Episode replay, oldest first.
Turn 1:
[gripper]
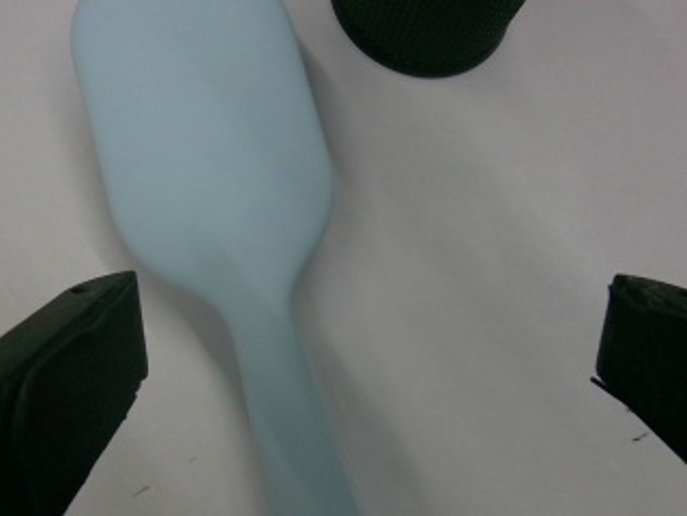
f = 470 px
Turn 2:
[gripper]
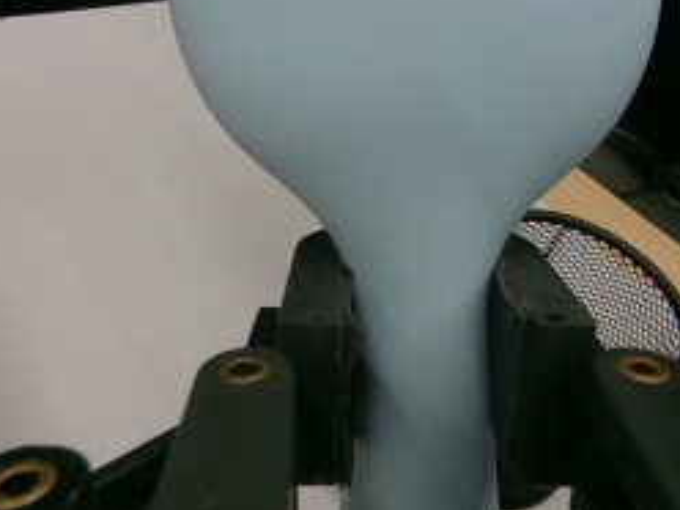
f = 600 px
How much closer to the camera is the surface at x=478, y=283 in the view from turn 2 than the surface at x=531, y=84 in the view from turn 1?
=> 4.8 inches
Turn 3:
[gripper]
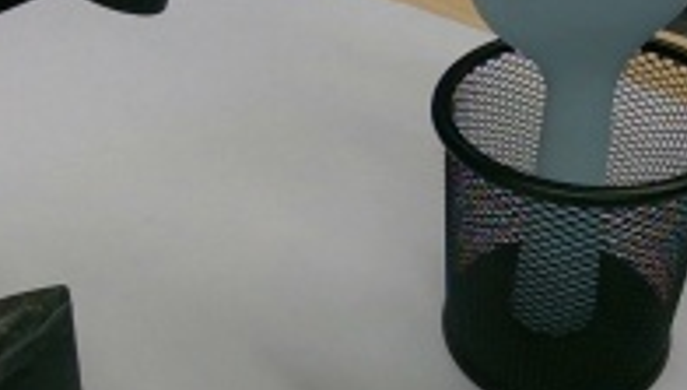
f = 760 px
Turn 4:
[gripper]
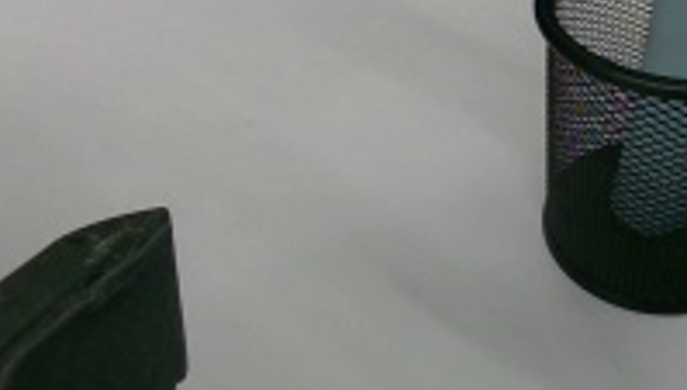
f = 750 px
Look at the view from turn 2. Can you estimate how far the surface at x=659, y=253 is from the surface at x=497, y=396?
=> 16.2 inches
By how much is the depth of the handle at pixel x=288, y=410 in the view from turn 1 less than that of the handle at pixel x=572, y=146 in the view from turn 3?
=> 3.4 inches
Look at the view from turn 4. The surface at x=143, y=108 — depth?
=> 14.6 inches
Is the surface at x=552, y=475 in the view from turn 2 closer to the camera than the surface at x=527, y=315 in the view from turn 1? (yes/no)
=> Yes
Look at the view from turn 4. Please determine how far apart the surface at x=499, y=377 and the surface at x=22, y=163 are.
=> 9.3 inches
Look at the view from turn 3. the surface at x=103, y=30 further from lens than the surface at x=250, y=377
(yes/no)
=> Yes
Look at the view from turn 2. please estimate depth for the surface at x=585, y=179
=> 19.1 inches
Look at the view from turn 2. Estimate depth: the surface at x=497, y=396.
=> 3.4 inches
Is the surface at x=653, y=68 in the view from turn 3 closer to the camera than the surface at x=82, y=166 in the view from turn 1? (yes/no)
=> No
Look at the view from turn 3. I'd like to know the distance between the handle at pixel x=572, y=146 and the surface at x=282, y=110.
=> 8.3 inches
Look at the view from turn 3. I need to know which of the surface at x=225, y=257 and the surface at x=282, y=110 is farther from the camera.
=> The surface at x=282, y=110
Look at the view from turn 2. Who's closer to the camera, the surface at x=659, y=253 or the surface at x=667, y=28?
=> The surface at x=659, y=253
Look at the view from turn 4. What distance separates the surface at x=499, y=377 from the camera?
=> 9.3 inches
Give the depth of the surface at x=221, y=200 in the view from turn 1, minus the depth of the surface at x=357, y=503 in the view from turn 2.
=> 1.7 inches
